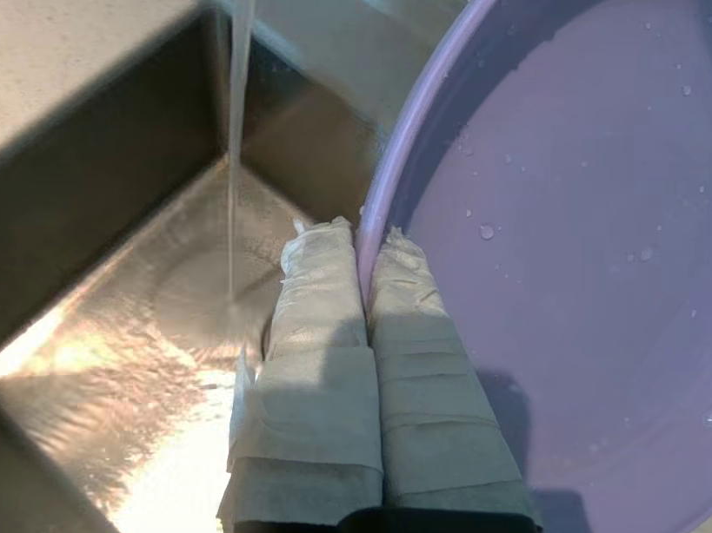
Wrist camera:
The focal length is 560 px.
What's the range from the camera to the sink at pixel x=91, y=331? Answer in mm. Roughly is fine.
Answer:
578 mm
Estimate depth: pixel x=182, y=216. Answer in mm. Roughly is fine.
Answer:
642 mm
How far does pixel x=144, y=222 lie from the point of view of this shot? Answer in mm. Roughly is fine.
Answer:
626 mm
